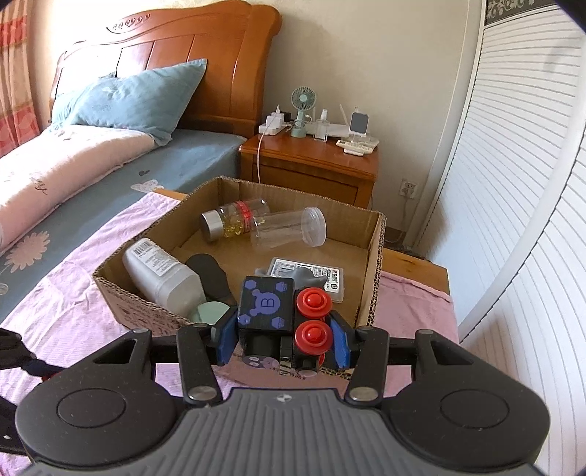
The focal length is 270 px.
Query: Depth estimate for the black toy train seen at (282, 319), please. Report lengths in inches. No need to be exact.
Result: 5 in or so.
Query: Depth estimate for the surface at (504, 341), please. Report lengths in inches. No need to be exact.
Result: 14 in or so.
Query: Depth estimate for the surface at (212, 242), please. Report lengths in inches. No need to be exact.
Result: 14 in or so.
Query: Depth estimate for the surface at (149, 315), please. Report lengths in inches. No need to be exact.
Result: 8 in or so.
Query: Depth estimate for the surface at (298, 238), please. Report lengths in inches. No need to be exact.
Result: 14 in or so.
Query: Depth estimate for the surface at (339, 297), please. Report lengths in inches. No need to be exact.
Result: 11 in or so.
